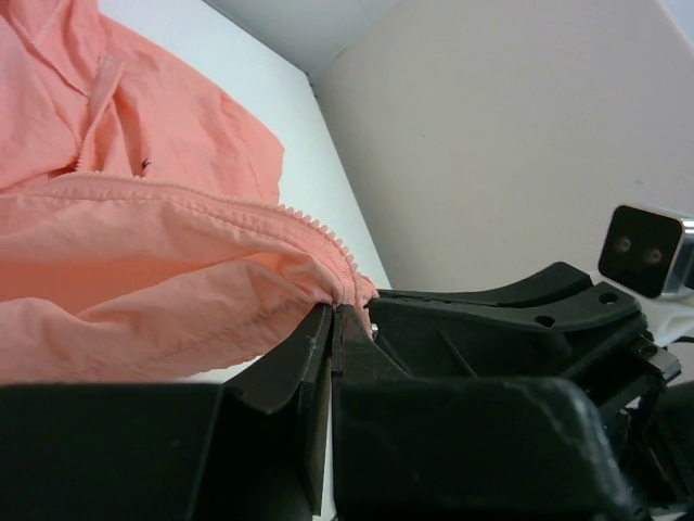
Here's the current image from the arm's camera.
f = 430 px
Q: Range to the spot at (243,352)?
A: Maybe 16 cm.
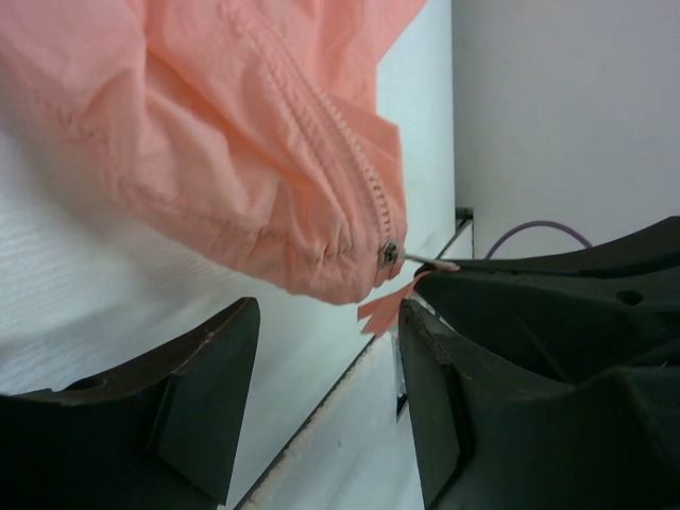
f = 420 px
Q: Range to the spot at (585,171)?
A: Maybe 64 cm.
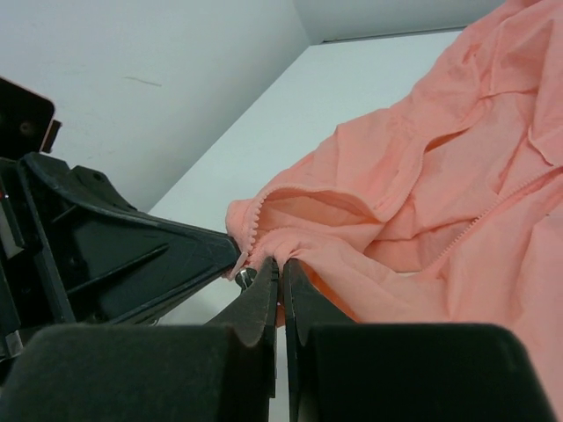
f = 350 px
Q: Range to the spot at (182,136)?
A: Maybe 77 cm.
